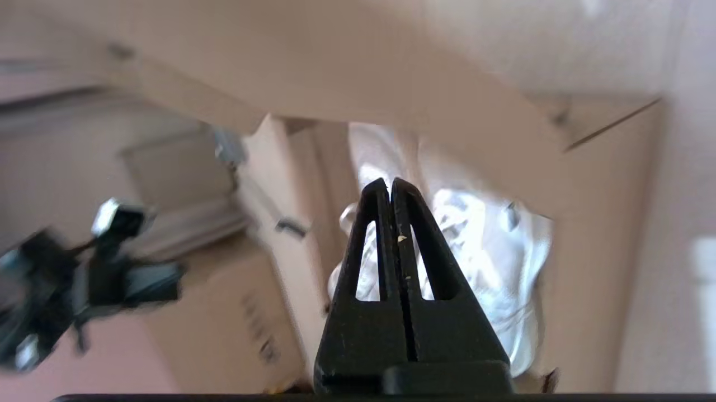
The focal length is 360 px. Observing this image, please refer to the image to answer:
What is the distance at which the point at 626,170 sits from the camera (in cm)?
23.7

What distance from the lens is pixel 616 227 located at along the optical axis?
0.843ft

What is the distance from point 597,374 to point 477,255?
0.569 feet

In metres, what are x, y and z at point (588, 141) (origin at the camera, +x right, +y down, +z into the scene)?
(0.158, -0.043, 0.248)

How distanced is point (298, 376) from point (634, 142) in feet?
4.466

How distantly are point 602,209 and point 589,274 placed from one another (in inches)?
2.39

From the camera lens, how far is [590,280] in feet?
0.945

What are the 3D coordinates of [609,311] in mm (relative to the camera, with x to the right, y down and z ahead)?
(201, 88, 287)

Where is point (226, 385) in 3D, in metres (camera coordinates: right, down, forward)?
(-0.439, 0.603, 1.173)

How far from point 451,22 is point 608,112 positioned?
0.472ft

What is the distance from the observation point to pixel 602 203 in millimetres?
258

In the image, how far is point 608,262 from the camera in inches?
10.71

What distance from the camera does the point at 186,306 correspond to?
1058 millimetres

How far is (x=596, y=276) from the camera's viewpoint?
28.4 cm

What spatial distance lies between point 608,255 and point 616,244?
0.012m

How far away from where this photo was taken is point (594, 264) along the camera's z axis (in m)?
0.281

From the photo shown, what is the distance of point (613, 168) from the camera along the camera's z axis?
243 millimetres
